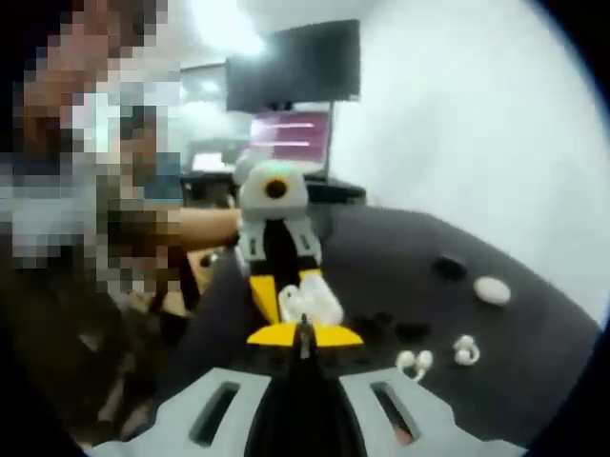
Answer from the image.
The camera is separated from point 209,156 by 2185 millimetres.
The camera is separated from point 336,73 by 530 millimetres.
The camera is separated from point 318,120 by 683 millimetres.
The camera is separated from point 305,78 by 594 millimetres.
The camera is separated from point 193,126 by 2070 millimetres.
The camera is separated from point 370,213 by 613 millimetres.
